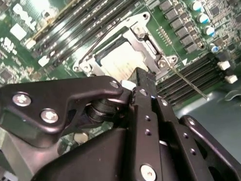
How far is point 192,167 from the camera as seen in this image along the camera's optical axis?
7.3 cm

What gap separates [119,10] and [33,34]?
0.309 ft

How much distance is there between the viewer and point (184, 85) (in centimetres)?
22.4

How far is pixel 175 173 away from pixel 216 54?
0.510ft

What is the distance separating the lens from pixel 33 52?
0.20 metres

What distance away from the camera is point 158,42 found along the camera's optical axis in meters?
0.20

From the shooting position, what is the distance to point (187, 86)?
0.736ft

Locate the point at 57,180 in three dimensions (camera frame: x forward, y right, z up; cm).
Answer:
(5.6, -1.8, -2.6)

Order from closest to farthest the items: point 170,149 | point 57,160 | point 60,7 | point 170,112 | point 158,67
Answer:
point 57,160
point 170,149
point 170,112
point 60,7
point 158,67

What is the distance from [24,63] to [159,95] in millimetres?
160

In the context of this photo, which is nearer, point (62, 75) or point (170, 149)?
point (170, 149)

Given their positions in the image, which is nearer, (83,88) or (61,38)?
(83,88)

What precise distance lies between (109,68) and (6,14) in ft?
0.38

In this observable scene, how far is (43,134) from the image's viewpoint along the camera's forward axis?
0.219 ft

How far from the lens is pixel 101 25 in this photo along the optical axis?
19.4 cm

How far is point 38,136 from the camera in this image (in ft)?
0.22

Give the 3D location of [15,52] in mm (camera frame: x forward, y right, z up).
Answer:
(216, -116, 42)

